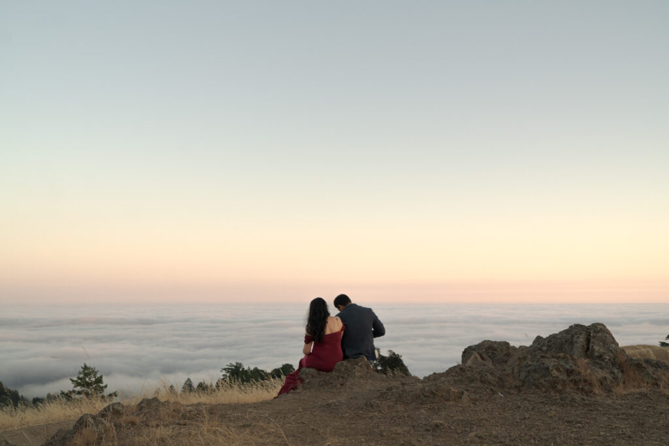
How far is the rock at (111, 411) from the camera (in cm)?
675.8
